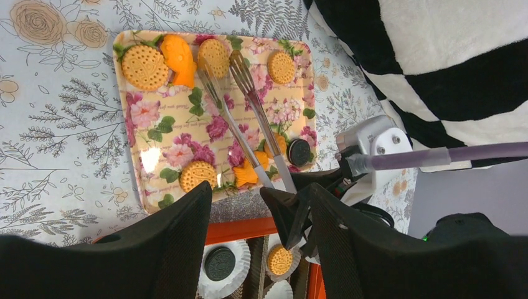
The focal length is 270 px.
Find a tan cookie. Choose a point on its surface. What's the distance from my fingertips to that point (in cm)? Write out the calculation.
Where the fingertips would meet: pixel (261, 186), depth ≈ 14.9 cm
Tan cookie: pixel (215, 56), depth ≈ 34.1 cm
Ahead = object depth - fingertip depth = 34.1 - 14.9 = 19.2 cm
Right of the fingertips ≈ -6.2 cm
Down from the fingertips ≈ -14.1 cm
Total distance = √(ahead² + right² + down²) = √(19.2² + (-6.2)² + (-14.1)²) = 24.6 cm
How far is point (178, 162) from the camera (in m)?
0.337
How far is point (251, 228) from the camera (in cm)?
37.8
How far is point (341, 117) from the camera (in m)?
0.534
